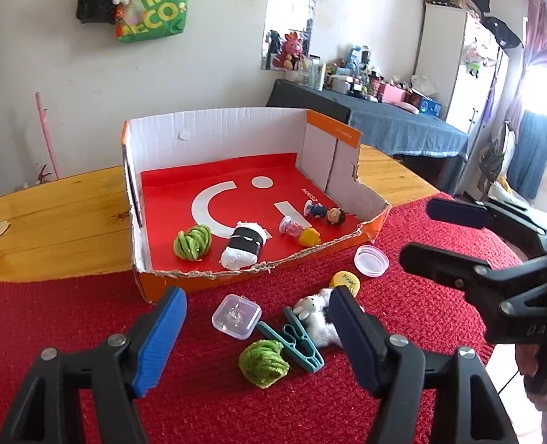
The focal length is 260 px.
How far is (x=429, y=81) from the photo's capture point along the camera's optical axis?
149.5 centimetres

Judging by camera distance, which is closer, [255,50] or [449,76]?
[255,50]

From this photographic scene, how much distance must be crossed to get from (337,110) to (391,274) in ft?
2.727

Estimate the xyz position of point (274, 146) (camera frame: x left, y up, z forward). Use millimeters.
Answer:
(-2, 123, 406)

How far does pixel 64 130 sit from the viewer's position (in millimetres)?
975

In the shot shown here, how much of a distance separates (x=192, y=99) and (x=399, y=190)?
1.185 meters

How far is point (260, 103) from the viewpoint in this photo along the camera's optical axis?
55.36 inches

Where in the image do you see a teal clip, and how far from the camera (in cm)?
(294, 337), 19.0 cm

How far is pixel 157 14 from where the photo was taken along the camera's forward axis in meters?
0.748

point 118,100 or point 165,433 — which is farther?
point 118,100

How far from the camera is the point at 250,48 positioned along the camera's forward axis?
1.163 metres

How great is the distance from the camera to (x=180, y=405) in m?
0.140

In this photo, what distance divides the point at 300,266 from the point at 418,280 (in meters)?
0.148

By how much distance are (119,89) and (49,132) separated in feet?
1.550

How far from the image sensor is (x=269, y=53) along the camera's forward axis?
4.014 feet

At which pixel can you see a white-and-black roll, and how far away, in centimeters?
(244, 245), 23.9 centimeters

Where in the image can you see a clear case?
[237,316]

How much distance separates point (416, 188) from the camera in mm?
487

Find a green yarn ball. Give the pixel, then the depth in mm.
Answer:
(193,242), 229 mm

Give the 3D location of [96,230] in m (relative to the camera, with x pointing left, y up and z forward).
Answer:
(0.224, -0.010, 0.271)

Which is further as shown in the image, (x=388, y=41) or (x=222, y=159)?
(x=388, y=41)

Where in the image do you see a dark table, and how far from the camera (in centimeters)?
[382, 122], 95.6 centimeters

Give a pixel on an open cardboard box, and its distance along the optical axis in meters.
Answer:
[215, 130], 0.351 meters
